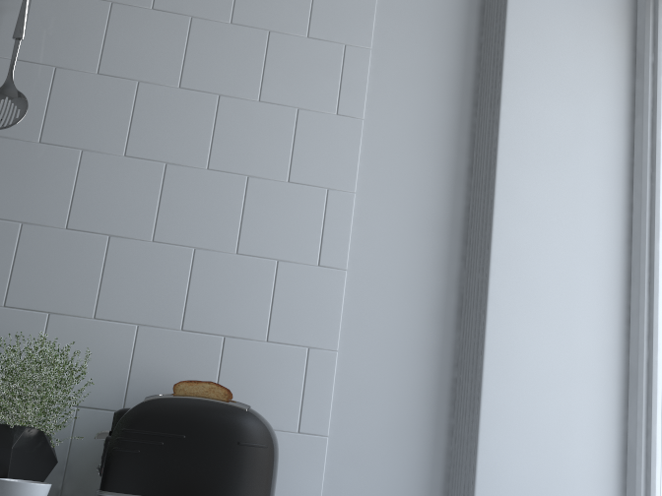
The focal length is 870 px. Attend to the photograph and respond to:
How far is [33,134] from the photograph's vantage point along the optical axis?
1.75m

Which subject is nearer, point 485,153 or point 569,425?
point 569,425

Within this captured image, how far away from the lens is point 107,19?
183 cm

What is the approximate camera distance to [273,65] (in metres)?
1.86

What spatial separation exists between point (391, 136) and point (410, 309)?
14.8 inches

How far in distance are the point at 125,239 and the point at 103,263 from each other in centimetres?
6

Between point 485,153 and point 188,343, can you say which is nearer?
point 188,343

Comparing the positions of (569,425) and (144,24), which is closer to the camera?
(569,425)

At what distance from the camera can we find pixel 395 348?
1.76 meters

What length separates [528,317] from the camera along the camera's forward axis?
1727 millimetres

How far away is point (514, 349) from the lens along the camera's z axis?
5.60ft

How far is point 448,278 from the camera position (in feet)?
5.95

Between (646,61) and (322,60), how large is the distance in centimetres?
70

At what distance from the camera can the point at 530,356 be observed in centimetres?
171

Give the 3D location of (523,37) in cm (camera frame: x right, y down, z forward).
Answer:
(42, -45, 188)

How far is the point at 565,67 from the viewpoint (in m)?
1.87

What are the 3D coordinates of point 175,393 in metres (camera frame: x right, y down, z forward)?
(-0.27, 0.25, 1.51)

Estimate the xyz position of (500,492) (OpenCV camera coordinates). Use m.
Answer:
(0.32, 0.46, 1.64)

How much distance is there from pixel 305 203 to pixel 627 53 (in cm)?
79

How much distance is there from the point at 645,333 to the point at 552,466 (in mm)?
321

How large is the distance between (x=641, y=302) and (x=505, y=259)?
11.1 inches
